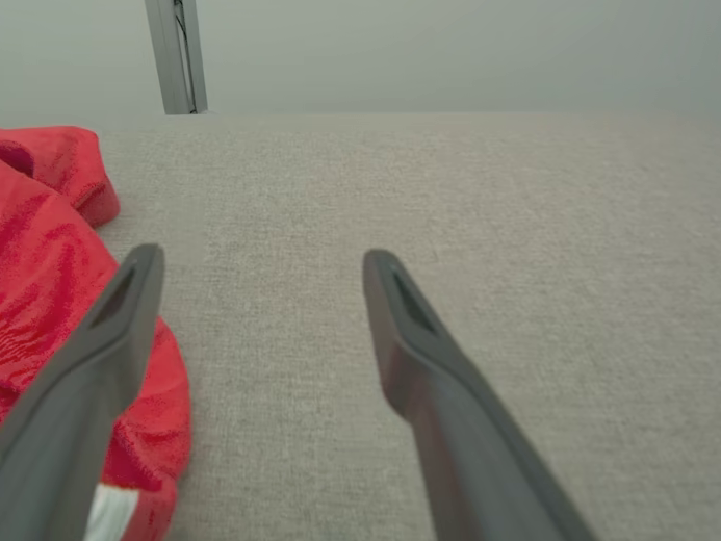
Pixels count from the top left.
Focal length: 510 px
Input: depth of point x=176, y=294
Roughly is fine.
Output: 229 millimeters
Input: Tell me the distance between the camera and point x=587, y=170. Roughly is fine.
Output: 350 millimeters
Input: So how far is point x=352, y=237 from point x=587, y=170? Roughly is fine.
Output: 174 millimeters
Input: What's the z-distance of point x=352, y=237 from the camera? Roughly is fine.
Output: 272 millimeters
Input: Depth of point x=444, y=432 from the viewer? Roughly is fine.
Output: 75 millimeters
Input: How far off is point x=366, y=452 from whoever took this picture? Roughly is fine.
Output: 184 millimeters
